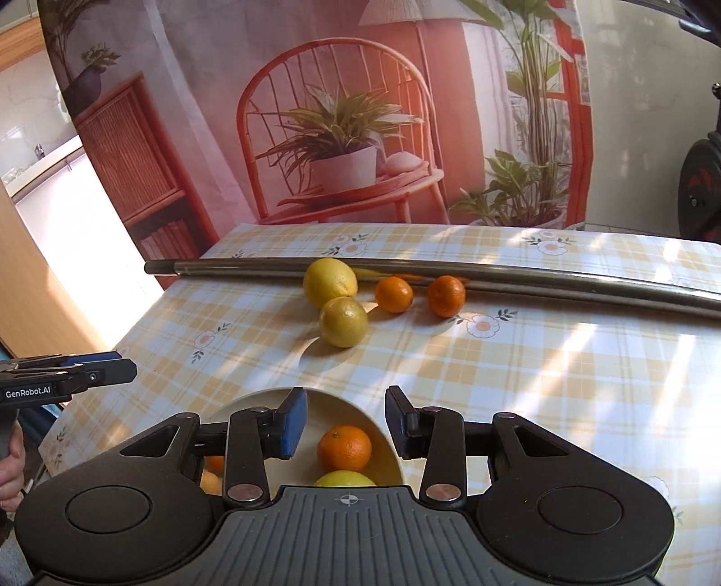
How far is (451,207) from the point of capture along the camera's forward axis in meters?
0.764

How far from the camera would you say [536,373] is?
24.3cm

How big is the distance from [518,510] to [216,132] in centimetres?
71.9

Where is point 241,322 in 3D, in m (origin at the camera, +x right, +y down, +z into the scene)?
(-0.128, 0.009, 0.403)

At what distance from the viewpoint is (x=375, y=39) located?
488 mm

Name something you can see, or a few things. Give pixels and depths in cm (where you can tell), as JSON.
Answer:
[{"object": "yellow fruit", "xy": [345, 478], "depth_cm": 18.4}, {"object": "plate", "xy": [383, 442]}]

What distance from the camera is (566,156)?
2.219ft

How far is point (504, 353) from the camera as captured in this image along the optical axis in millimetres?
268

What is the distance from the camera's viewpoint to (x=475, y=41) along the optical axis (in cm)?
49.8

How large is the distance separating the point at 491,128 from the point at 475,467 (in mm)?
735

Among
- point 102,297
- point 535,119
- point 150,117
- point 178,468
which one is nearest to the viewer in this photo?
point 178,468

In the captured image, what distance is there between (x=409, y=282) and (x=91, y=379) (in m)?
0.310

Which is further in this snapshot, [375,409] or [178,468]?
[375,409]

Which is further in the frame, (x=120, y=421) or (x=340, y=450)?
(x=120, y=421)

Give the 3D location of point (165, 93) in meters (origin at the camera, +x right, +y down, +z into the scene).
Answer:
(-0.353, -0.435, 0.484)

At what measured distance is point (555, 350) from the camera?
0.251 m

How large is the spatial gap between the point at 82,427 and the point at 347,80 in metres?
0.737

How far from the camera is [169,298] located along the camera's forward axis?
50.9 centimetres
